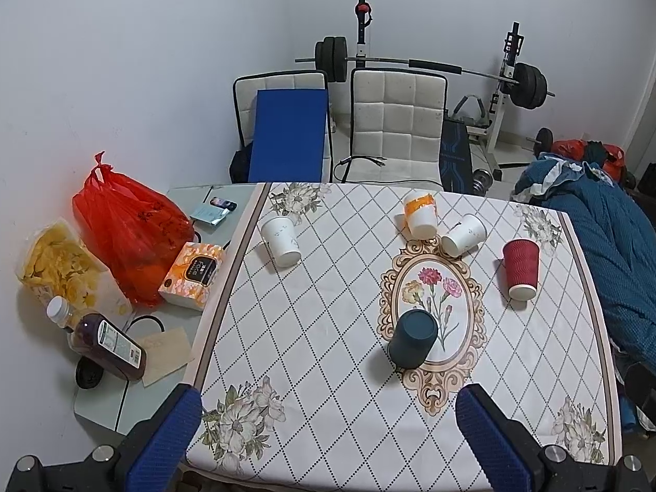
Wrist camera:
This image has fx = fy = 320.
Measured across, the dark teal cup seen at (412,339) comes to 2.5 in.
